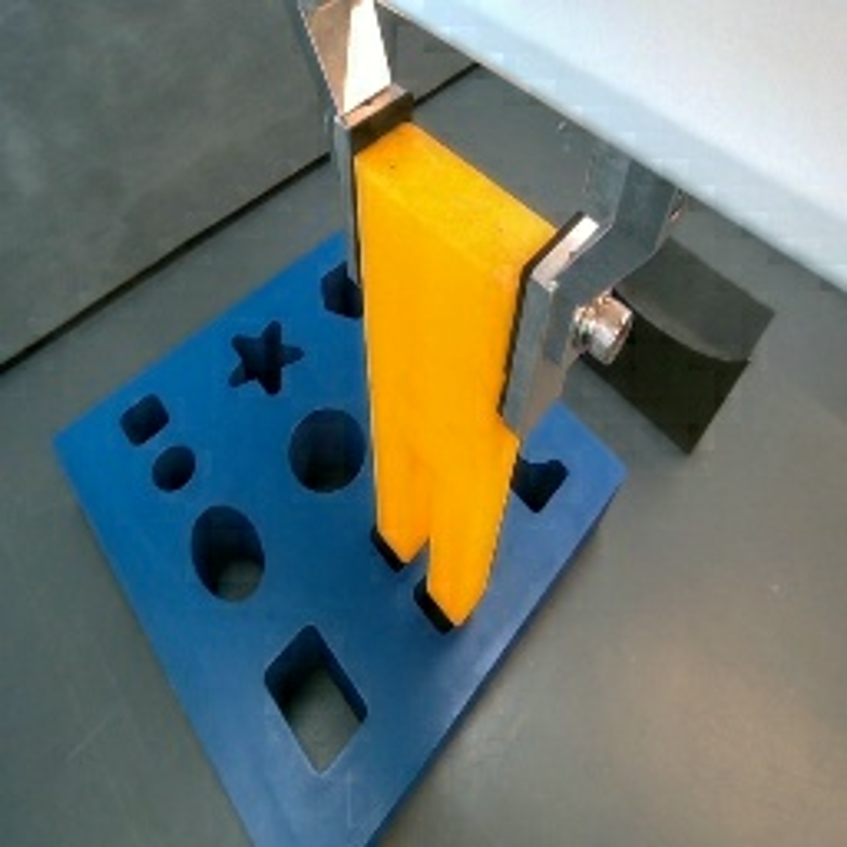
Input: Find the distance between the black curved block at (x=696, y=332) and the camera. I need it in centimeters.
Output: 39.7 cm
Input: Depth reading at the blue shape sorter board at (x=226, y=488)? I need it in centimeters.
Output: 26.9 cm
